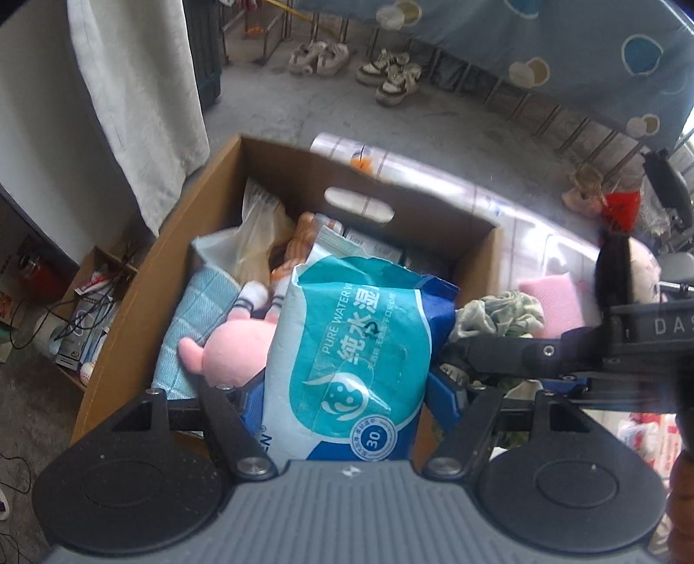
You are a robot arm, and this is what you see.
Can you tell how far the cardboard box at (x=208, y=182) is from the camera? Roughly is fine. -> 0.27 m.
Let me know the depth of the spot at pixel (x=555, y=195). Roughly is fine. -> 1.11 m.
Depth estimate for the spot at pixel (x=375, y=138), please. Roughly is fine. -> 1.04 m.
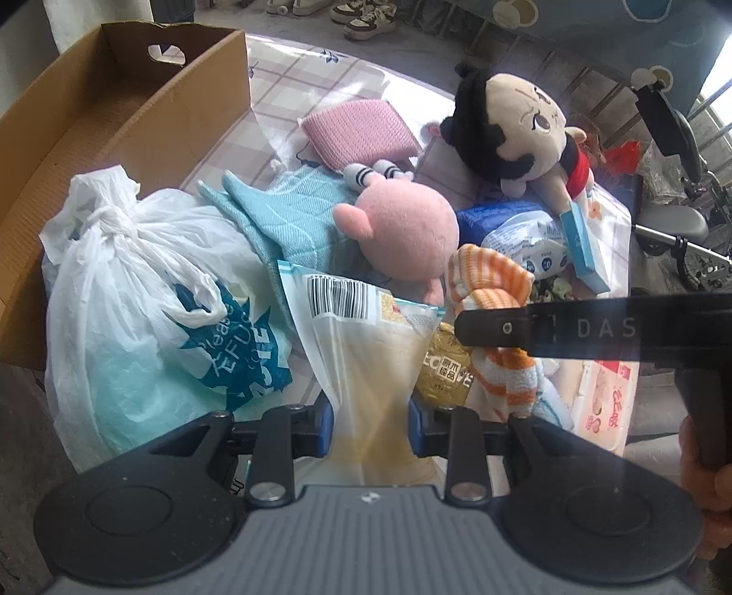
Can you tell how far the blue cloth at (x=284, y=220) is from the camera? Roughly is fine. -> 0.23 m.
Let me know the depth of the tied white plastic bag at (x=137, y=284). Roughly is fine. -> 0.14 m.
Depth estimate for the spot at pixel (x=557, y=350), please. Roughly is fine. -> 0.13 m.
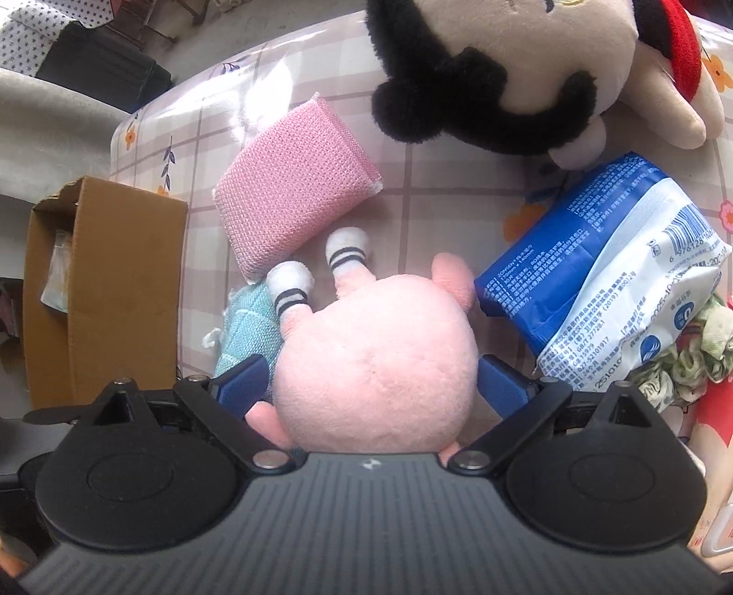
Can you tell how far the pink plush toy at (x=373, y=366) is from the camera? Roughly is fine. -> 0.12 m.
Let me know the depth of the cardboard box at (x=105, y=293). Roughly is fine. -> 0.21 m.
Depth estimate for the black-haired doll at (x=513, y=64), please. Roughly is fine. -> 0.10 m.
